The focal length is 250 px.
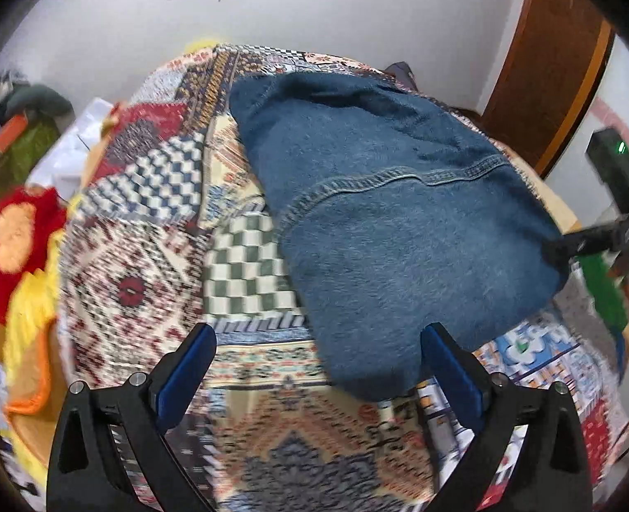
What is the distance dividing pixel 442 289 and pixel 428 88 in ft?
6.63

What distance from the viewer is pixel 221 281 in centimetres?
21.9

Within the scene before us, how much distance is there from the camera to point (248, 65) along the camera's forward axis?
0.43 m

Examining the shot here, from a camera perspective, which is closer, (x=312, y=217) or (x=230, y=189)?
(x=312, y=217)

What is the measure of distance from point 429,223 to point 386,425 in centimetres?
14.0

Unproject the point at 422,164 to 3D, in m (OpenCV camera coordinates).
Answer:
(0.085, -0.073, 0.179)

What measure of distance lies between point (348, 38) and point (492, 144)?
1.45 metres

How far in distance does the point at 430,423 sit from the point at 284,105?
0.29 meters

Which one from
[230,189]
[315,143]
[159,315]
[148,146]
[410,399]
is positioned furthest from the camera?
[148,146]

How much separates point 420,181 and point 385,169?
2.7cm

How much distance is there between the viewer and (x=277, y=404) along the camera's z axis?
15.9 centimetres

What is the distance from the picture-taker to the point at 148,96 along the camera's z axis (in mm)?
371

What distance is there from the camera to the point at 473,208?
161mm

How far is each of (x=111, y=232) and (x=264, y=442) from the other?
0.28m

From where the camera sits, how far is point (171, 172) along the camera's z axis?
279 mm

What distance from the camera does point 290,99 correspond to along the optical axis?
0.696ft

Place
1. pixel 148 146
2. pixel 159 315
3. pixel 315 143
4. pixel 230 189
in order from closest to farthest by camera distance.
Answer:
1. pixel 315 143
2. pixel 159 315
3. pixel 230 189
4. pixel 148 146

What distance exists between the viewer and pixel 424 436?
12.9cm

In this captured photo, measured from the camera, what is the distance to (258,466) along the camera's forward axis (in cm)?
12.8

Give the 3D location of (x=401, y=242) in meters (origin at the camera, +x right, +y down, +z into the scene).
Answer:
(0.053, -0.008, 0.146)

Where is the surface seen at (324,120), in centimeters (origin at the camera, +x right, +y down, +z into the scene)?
(0.9, -11.8, 19.9)

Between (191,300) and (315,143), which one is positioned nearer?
(315,143)

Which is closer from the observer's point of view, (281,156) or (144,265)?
(281,156)
